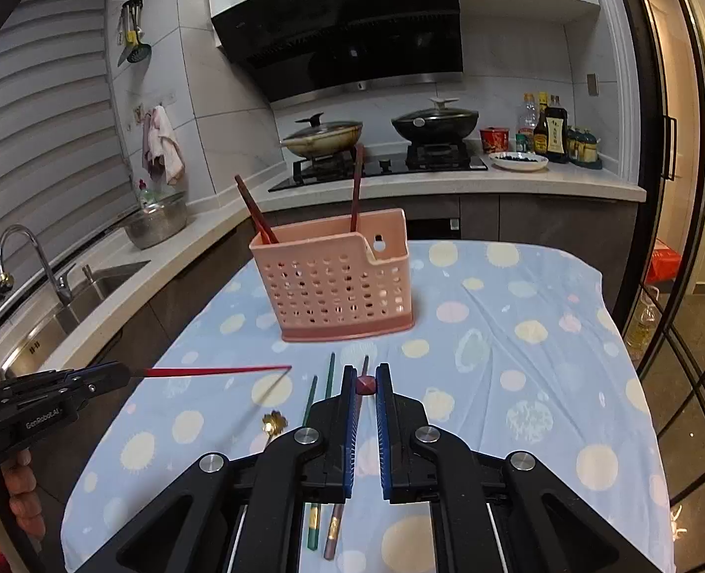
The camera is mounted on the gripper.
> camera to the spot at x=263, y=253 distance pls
13.7 in
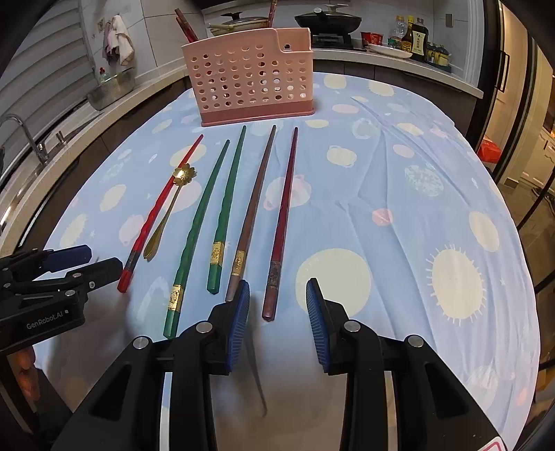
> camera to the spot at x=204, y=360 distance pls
2.4 in
